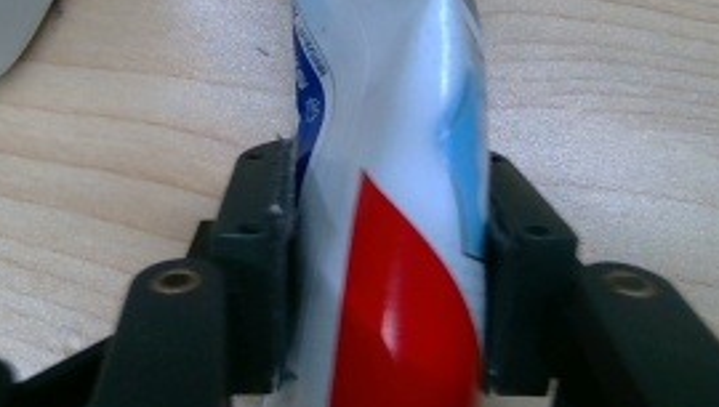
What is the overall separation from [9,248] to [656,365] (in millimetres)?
109

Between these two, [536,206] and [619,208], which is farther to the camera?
[619,208]

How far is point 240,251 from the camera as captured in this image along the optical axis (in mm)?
72

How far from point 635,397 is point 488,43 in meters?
0.081

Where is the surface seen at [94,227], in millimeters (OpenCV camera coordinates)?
(-52, 5, 110)

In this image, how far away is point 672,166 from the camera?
0.386 ft

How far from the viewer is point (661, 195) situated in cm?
11.7

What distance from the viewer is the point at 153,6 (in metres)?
0.118

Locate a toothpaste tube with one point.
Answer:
[398, 118]

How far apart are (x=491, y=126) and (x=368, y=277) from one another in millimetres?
60

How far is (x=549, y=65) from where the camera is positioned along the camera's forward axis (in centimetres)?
12.0

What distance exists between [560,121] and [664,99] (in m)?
0.022

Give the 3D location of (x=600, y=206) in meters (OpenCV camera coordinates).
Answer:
(0.047, 0.000, 0.116)

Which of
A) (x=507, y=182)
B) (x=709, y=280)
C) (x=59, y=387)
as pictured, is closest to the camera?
(x=59, y=387)

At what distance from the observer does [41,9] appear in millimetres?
109

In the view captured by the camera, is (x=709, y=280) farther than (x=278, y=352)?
Yes

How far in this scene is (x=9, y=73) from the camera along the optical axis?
0.114 m

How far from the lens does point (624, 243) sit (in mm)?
115
